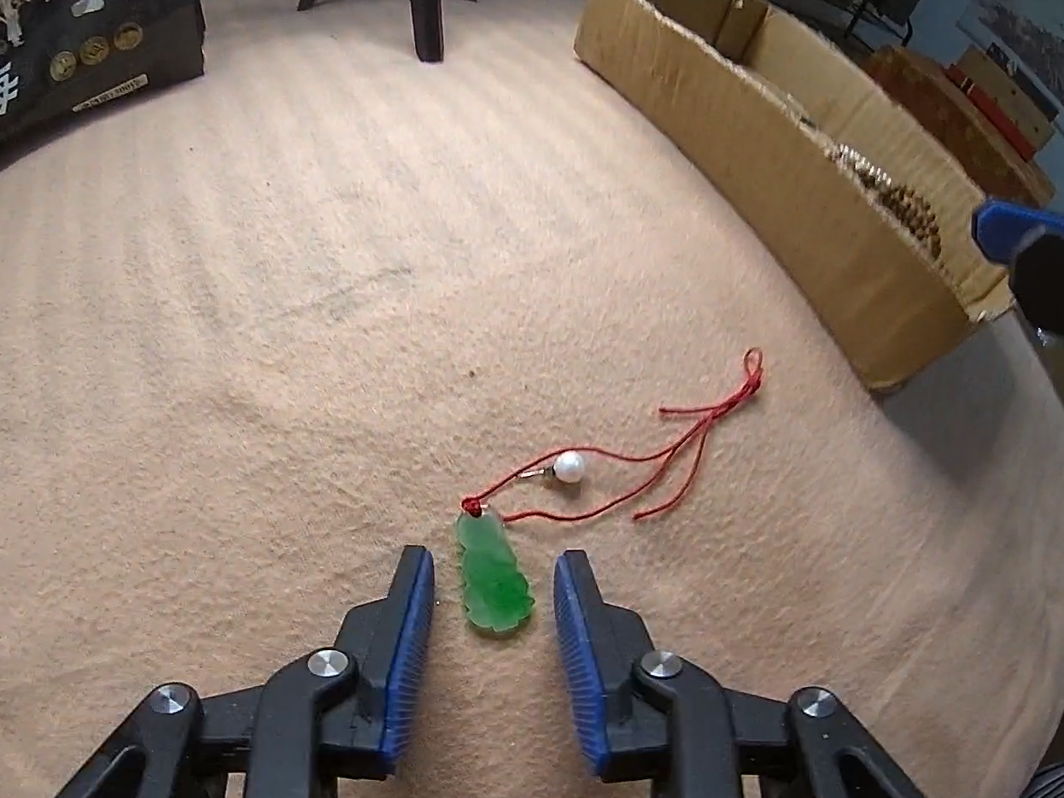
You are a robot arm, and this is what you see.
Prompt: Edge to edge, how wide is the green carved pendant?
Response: ~0.6 inches

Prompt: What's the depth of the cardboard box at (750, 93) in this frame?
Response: ~6.3 inches

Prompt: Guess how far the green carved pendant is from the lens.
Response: ~5.0 inches

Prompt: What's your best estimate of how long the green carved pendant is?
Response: ~1.2 inches

